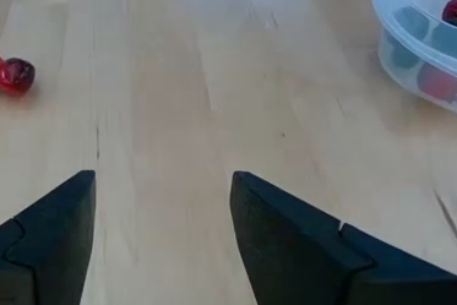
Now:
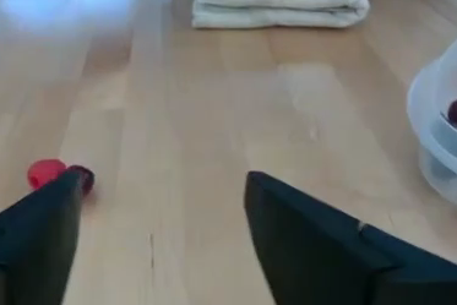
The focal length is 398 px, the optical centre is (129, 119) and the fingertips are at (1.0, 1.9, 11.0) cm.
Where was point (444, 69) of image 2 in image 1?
out of view
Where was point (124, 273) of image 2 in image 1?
[66, 164]
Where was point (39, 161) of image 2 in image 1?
out of view
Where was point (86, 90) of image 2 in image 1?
out of view
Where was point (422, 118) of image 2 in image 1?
[386, 2]
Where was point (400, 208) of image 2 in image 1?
[352, 95]
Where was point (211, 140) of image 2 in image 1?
[162, 33]
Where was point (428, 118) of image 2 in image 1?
[392, 2]
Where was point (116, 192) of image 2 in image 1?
[59, 84]
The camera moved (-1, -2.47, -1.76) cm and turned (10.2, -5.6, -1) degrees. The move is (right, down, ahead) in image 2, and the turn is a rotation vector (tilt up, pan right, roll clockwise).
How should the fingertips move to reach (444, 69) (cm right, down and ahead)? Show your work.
Same point in image 1: out of view, so can't triangulate
Depth by eye ~ 26.3 cm
Right of the camera ~ 21.1 cm
Down from the camera ~ -3.4 cm
From the fingertips = (right, down, depth) - fingertips = (21.1, -3.4, 26.3) - (1.0, 1.9, 11.0) = (20.1, -5.3, 15.3) cm
Between the fingers? no
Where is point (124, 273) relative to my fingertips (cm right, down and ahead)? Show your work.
Same point in image 1: (66, 164)
Lens distortion: small
Without the rotation = (66, 164) rotated by (-10.2, 5.6, 1) degrees = (102, 236)
Parallax in y = 236 - 273 = -37 px
Pixels from centre = 236 - 119 = 117 px
Depth = (focal length * move down - pixels from centre * move ahead) / parallax = (398 * (-2.47) - 117 * (-1.76)) / (-37) = (-983.06 - (-205.92)) / (-37) = -777.14 / (-37) = 21.0 cm
Right of the camera = (x - centre x) * depth / focal length = (124 - 129) * 21.0 / 398 = -0.3 cm
Down from the camera = (y - centre y) * depth / focal length = (273 - 119) * 21.0 / 398 = 8.1 cm
From the fingertips = (right, down, depth) - fingertips = (-0.3, 8.1, 21.0) - (1.0, 1.9, 11.0) = (-1.3, 6.2, 10.0) cm
Between the fingers? no
